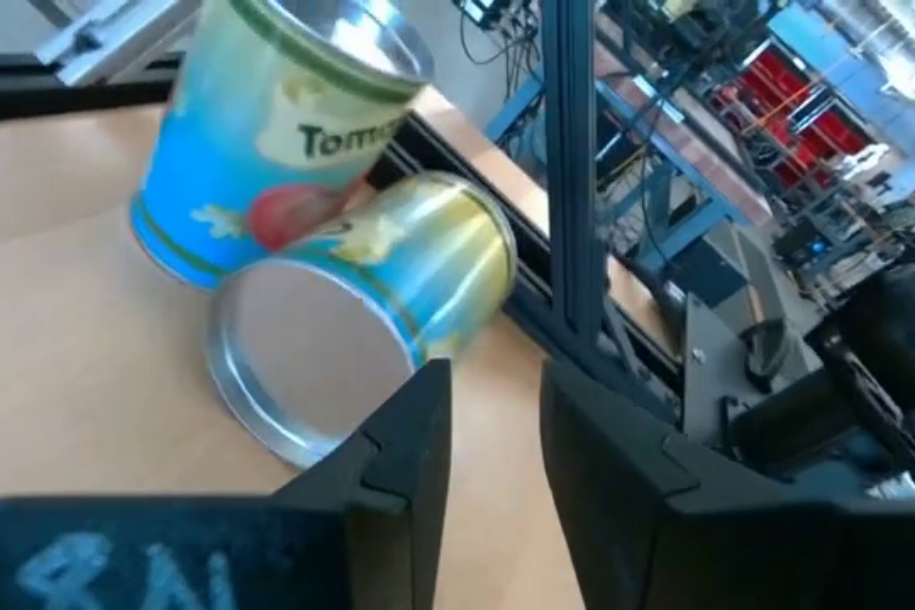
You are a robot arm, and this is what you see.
If the hand keeps moving straight where it points, how far until the fingertips are level with the upright blue can located at (268, 126)? Roughly is fine. 60 mm.
If the hand keeps moving straight where it points, how far until the fingertips are level with the yellow-blue can located at (360, 305)? Roughly is fine. 28 mm.
Is my end effector aligned on the yellow-blue can located at (360, 305) inside 20 mm? Answer yes or no. No.
Estimate the vertical offset, in the gripper frame, from the end-effector axis to the upright blue can located at (268, 126). Roughly is fine. Up by 48 mm.
From the wrist camera view, is the upright blue can located at (268, 126) on the gripper's left side? Answer yes or no. Yes.
